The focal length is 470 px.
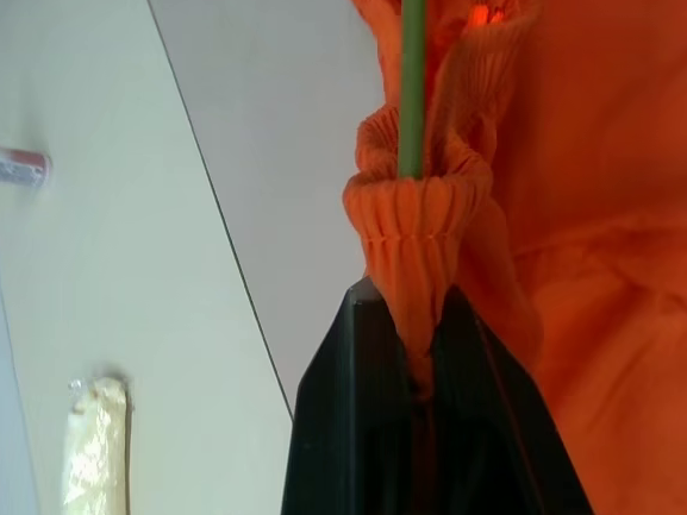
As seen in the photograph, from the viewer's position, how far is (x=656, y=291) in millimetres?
163

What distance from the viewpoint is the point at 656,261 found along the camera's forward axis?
0.164 meters

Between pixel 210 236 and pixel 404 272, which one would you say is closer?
pixel 404 272

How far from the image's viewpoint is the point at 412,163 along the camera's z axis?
0.231 ft

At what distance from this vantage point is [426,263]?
6.7cm

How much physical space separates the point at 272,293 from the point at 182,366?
0.111 metres

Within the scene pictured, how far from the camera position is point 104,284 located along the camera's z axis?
0.431 meters

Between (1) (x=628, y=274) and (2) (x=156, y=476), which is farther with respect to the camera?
(2) (x=156, y=476)

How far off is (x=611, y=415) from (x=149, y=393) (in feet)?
1.117

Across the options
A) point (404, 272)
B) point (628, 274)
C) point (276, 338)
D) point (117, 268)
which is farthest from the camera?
point (117, 268)

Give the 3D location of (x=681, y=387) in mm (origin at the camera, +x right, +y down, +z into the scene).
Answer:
(121, 46, 163)

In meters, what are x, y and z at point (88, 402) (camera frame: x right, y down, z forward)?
(-0.213, 0.122, 0.391)

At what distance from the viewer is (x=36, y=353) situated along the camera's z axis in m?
0.511

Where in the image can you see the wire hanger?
(411,85)

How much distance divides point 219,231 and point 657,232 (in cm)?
26.8

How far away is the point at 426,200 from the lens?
0.065 metres

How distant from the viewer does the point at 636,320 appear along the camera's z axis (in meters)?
0.164

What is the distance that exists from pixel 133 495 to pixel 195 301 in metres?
0.183
